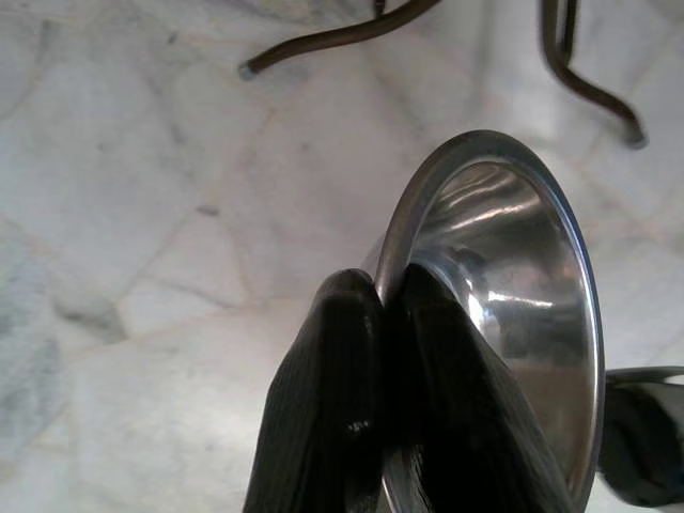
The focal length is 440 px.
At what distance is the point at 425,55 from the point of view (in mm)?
779

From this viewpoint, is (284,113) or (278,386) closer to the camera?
(278,386)

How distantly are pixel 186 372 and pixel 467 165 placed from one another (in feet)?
2.152

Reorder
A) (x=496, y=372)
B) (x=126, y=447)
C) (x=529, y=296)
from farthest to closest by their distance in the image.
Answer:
(x=126, y=447)
(x=529, y=296)
(x=496, y=372)

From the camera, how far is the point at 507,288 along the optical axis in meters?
0.163

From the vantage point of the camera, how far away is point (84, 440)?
663mm

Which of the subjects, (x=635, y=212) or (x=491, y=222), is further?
(x=635, y=212)

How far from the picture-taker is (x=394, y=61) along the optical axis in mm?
766

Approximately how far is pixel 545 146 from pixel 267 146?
18.73 inches

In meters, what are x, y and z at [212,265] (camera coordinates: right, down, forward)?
(-0.210, 0.014, 0.677)

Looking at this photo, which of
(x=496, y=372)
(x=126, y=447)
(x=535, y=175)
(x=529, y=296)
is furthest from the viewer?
(x=126, y=447)

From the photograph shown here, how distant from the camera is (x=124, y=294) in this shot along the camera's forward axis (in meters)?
0.672

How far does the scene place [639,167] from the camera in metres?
0.749

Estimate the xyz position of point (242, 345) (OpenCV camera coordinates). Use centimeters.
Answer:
(-16.2, 13.9, 67.2)

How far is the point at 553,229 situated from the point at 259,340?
57.7 centimetres

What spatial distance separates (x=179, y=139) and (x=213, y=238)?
17.2cm

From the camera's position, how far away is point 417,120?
75.2 cm

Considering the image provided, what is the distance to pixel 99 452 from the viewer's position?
0.662 m

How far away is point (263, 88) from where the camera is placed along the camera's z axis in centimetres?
70.3

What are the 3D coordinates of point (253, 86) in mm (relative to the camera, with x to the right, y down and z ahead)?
(-150, -279, 702)

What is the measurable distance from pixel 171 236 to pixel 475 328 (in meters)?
0.676

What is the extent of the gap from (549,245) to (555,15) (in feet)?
1.432

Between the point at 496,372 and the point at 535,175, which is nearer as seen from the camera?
the point at 496,372
